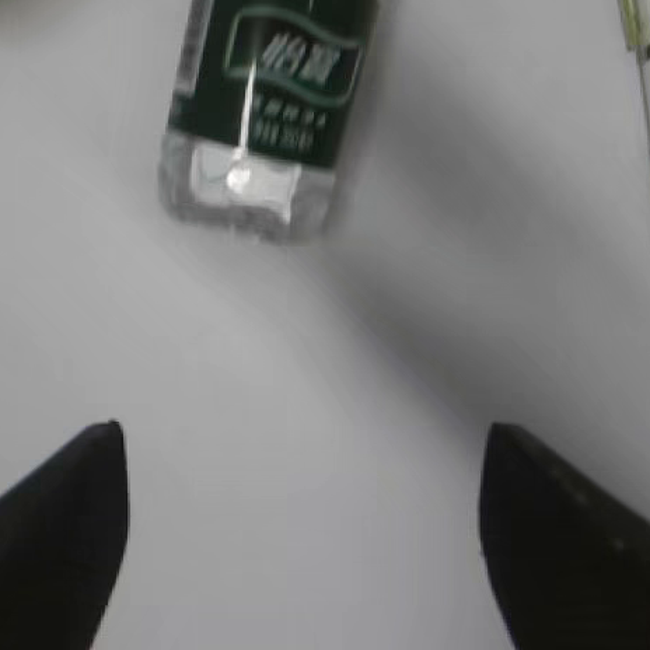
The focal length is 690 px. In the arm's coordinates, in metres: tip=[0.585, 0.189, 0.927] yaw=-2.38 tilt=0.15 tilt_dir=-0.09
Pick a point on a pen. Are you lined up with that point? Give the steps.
Pen: at (646, 6)
Going straight down, the gripper lands at: (334, 280)
Offset right in the picture ≈ 0.101 m
Offset up in the picture ≈ 0.099 m
Picture right, in the arm's axes = (cos(yaw), sin(yaw)) = (cos(-2.38), sin(-2.38)) = (-0.724, -0.690)
Picture up, in the arm's axes = (-sin(yaw), cos(yaw)) = (0.690, -0.724)
Move = offset right × picture right + offset up × picture up = 0.101 × (-0.724, -0.690) + 0.099 × (0.690, -0.724) = (-0.005, -0.141) m
New position = tip + move = (0.585, 0.189) + (-0.005, -0.141) = (0.580, 0.048) m
Length of the move = √((-0.005)² + (-0.141)²) = 0.141 m
Lined up (within 0.02 m)? 0.141 ≥ 0.02, so no
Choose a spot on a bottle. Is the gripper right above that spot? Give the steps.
Bottle: at (276, 46)
Going straight down, the gripper lands at: (334, 280)
Offset right in the picture ≈ -0.017 m
Offset up in the picture ≈ 0.081 m
Picture right, in the arm's axes = (cos(yaw), sin(yaw)) = (cos(-2.38), sin(-2.38)) = (-0.724, -0.690)
Picture up, in the arm's axes = (-sin(yaw), cos(yaw)) = (0.690, -0.724)
Move = offset right × picture right + offset up × picture up = -0.017 × (-0.724, -0.690) + 0.081 × (0.690, -0.724) = (0.068, -0.047) m
New position = tip + move = (0.585, 0.189) + (0.068, -0.047) = (0.653, 0.142) m
Length of the move = √(0.068² + (-0.047)²) = 0.083 m
Lined up (within 0.02 m)? 0.083 ≥ 0.02, so no
